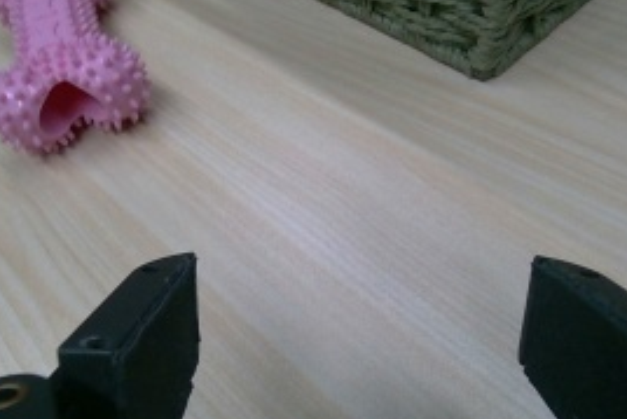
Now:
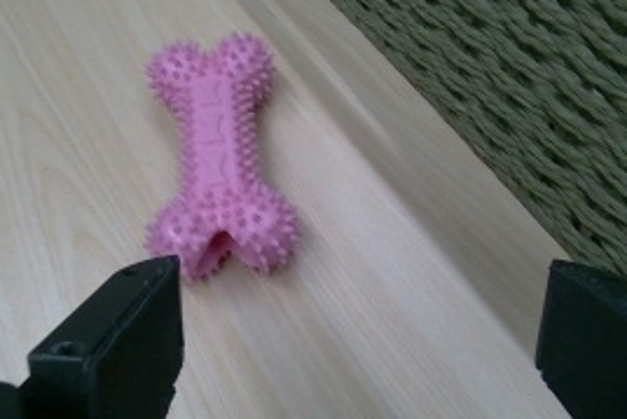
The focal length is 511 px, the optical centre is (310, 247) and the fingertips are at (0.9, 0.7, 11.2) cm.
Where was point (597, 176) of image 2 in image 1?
out of view
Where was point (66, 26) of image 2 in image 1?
out of view
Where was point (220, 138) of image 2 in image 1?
[52, 12]
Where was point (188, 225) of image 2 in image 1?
[20, 77]
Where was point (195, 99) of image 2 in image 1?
out of view
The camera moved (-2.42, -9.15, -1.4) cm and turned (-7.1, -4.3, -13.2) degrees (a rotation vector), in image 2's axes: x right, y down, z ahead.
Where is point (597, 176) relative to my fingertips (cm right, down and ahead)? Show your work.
In image 1: out of view, so can't triangulate
Estimated depth ≈ 17.4 cm
Right of the camera = (x − centre x) × depth ÷ focal length = (597 − 310) × 17.4 ÷ 511 = 9.8 cm
Down from the camera = (y − centre y) × depth ÷ focal length = (176 − 247) × 17.4 ÷ 511 = -2.4 cm
Offset = (right, down, depth) − fingertips = (9.8, -2.4, 17.4) − (0.9, 0.7, 11.2) = (8.9, -3.1, 6.2) cm
Would closing now pinch that exact spot? no
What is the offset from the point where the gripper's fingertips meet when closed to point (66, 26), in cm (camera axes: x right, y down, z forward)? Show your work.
In image 1: out of view, so can't triangulate
Estimated depth ≈ 28.0 cm
Right of the camera ≈ -13.5 cm
Down from the camera ≈ -12.2 cm
Offset = (right, down, depth) − fingertips = (-13.5, -12.2, 28.0) − (0.9, 0.7, 11.2) = (-14.4, -12.9, 16.8) cm
Would closing now pinch that exact spot? no
